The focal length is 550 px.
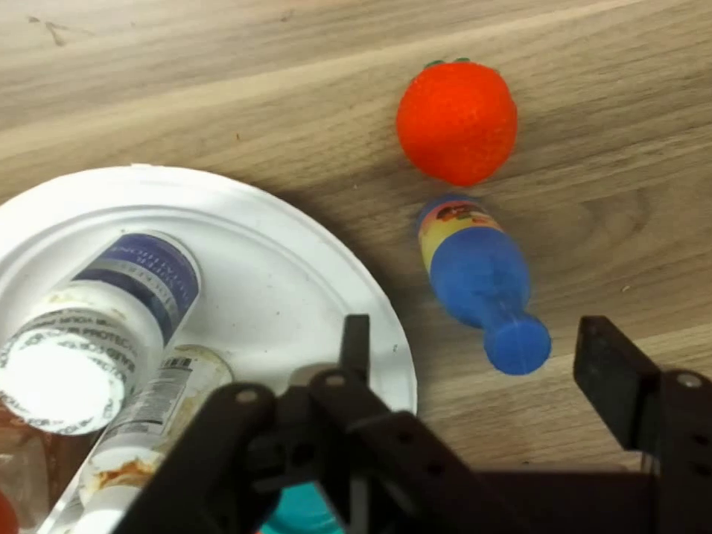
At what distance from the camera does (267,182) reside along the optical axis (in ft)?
0.774

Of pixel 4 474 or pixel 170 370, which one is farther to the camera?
pixel 170 370

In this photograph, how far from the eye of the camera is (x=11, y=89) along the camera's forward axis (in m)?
0.222

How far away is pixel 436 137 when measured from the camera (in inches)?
7.40

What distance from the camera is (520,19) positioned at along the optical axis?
0.213m

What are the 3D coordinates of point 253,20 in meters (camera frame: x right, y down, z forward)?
(-0.039, -0.095, 0.213)

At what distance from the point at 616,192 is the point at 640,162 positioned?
0.016 meters

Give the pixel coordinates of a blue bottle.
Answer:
(482, 275)

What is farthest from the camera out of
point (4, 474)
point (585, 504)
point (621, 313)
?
point (621, 313)

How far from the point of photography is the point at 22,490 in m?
0.185

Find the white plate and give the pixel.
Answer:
[269,267]

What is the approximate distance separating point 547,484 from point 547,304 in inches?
7.01

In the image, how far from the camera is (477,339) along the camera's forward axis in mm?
264

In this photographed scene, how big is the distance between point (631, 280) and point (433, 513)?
21.7 centimetres

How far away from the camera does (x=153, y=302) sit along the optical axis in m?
0.198

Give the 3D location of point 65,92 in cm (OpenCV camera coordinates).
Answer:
(-11.5, -6.9, 22.3)

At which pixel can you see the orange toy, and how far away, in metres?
(456, 124), 0.186 metres

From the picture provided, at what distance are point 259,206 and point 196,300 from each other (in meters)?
0.058

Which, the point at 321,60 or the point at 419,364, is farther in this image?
the point at 419,364

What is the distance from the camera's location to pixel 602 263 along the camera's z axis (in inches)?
9.86
